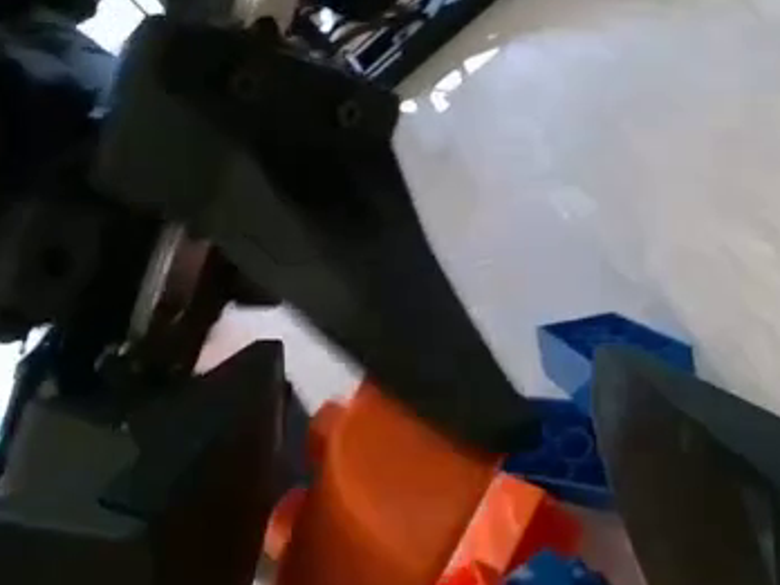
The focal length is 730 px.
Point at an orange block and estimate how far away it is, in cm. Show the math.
Location: (393, 496)
Opposite edges: (300, 508), (435, 578)
Size in pixels = √((435 − 300)² + (578 − 508)²) = 152 px
Real size ≈ 2.1 cm
Depth = focal length × real size ÷ size in pixels = 730 × 2.1 ÷ 152 = 10.1 cm
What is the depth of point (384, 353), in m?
0.098
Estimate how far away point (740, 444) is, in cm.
7.1
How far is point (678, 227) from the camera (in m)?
0.308
